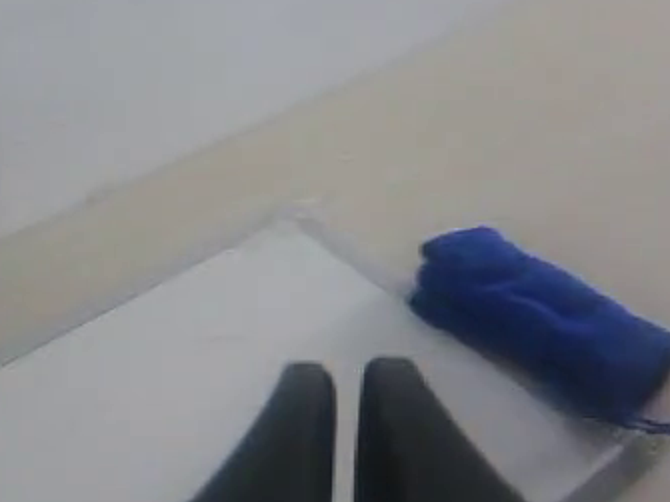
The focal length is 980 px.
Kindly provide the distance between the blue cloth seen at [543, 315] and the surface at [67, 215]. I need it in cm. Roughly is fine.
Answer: around 34 centimeters
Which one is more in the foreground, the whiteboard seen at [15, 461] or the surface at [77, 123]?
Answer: the whiteboard seen at [15, 461]
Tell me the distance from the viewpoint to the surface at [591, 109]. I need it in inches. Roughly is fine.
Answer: around 31 inches
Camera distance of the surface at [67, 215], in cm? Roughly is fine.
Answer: around 70 centimeters
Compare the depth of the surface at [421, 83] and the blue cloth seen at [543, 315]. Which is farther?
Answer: the surface at [421, 83]
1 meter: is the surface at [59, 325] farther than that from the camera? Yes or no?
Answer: no
